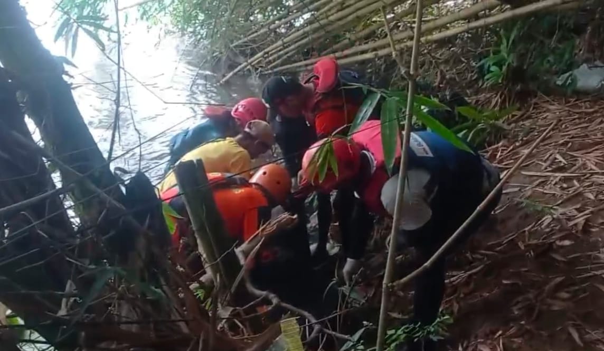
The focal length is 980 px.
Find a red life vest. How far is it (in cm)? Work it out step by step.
Location: (381, 172)
Edges: (371, 120), (378, 214)
Span in the image = sqrt((378 - 371)^2 + (214 - 120)^2) = 94 px
Physical span: about 41.5 cm
Depth = focal length * physical span / span in the image = 980 * 41.5 / 94 = 432.7 cm
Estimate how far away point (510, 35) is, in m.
6.020
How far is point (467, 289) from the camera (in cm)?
450.4
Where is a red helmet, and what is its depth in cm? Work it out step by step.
Location: (342, 160)
Edges: (302, 181), (360, 150)
Span in the image = sqrt((360 - 302)^2 + (181 - 150)^2) = 66 px
Physical span: about 28.6 cm
Depth = focal length * physical span / span in the image = 980 * 28.6 / 66 = 424.7 cm
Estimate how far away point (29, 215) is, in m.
2.699
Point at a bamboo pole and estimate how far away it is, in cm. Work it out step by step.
Location: (475, 212)
Edges: (399, 287), (557, 121)
Span in the image = sqrt((557 - 399)^2 + (287 - 121)^2) = 229 px
Physical span: about 67.5 cm
Depth = focal length * physical span / span in the image = 980 * 67.5 / 229 = 288.9 cm
